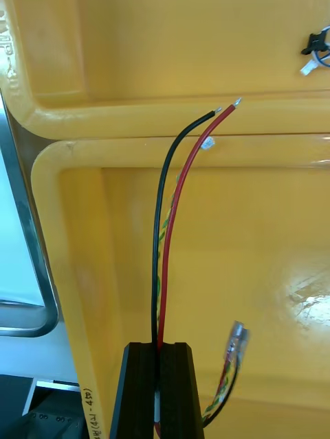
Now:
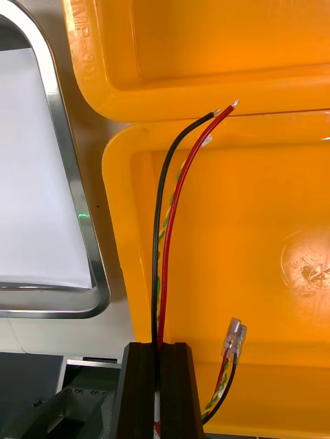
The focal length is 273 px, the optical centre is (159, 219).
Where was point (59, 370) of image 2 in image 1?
[28, 392]
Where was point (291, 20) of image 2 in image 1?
[232, 50]
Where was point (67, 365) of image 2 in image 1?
[36, 387]
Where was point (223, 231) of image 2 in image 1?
[175, 254]
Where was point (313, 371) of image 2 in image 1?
[275, 408]
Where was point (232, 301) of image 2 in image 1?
[187, 327]
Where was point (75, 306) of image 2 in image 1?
[25, 324]
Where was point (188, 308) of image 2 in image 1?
[144, 332]
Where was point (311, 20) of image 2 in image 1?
[251, 51]
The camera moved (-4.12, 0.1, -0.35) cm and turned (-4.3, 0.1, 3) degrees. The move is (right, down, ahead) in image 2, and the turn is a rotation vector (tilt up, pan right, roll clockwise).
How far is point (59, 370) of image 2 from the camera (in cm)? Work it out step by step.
Same point in image 1: (28, 392)
Lens distortion: too large to triangulate
Depth ≈ 62.0 cm
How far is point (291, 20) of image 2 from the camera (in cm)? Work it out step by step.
Same point in image 1: (232, 50)
Lens distortion: too large to triangulate
Depth ≈ 16.5 cm
